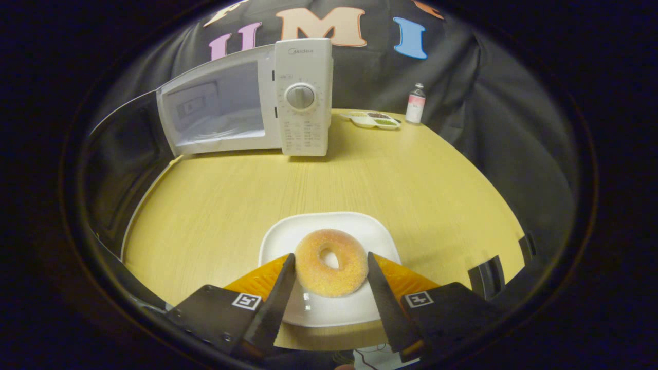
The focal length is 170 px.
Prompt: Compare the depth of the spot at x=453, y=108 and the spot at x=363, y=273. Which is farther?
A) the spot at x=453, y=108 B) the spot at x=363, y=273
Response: A

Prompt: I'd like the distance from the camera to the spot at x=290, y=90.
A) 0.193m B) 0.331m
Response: A

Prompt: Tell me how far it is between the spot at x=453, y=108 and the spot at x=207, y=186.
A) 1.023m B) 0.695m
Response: A

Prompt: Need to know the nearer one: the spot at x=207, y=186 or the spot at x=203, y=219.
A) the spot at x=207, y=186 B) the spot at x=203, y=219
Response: B

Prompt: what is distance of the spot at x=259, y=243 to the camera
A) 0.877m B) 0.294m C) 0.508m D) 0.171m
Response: D

